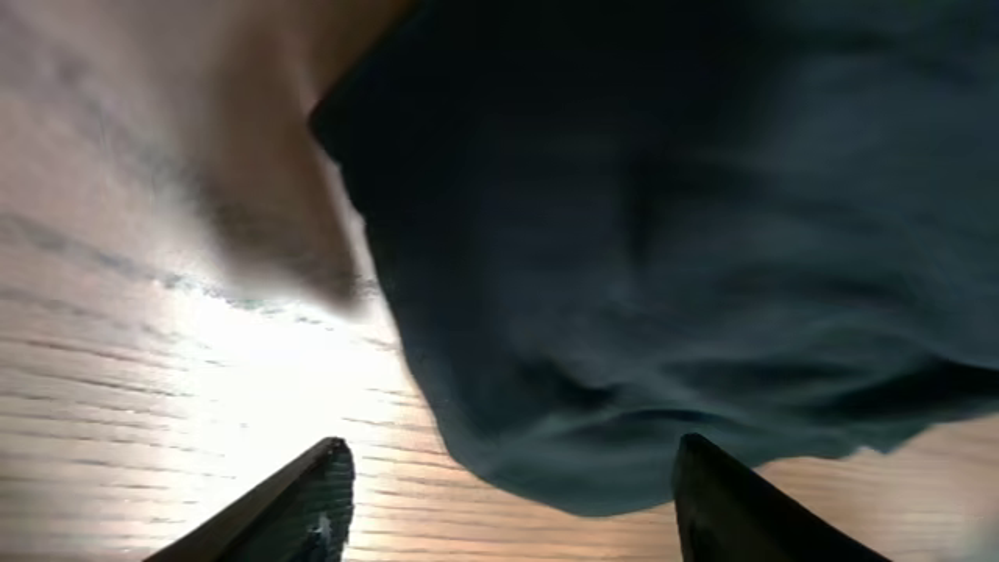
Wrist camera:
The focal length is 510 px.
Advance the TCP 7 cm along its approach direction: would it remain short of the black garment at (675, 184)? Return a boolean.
False
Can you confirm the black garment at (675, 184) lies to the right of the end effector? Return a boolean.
True
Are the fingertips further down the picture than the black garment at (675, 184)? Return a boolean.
True
